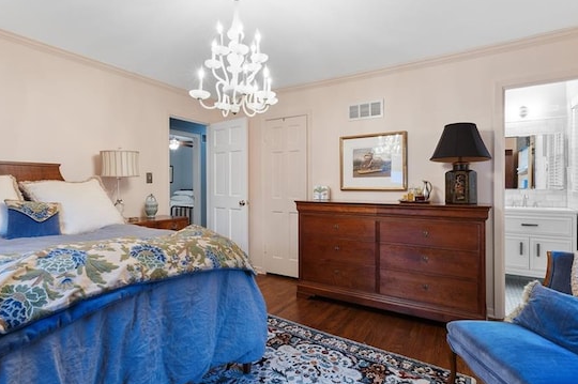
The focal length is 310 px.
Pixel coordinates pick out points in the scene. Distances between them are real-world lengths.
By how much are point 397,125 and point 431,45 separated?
81 cm

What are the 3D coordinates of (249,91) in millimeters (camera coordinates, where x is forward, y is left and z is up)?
(1925, 252, 637)

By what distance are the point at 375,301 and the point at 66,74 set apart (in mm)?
3633

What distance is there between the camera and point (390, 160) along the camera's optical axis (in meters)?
3.40

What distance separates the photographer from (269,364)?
203 centimetres

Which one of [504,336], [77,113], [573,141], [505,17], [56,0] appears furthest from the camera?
[573,141]

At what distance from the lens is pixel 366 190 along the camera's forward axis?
3527 mm

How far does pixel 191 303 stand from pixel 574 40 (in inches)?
139

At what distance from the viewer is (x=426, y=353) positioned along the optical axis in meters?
2.26

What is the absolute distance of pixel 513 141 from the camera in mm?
4155

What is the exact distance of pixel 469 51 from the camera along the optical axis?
2990 mm

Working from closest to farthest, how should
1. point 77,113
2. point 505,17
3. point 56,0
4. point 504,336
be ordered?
point 504,336
point 56,0
point 505,17
point 77,113

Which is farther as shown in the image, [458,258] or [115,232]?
[458,258]

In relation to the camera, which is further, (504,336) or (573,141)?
(573,141)

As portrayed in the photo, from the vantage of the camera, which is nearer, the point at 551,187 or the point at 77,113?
the point at 77,113

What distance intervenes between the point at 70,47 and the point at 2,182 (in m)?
1.42

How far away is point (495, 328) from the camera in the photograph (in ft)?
5.32

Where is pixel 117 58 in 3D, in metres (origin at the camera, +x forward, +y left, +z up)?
(2.95, 1.72, 1.34)

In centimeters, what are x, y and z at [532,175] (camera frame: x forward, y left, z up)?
(407, -305, 21)

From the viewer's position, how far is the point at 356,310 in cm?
304

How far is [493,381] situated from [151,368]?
4.94ft

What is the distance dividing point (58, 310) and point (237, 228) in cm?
314

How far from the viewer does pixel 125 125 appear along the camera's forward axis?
3.34 m
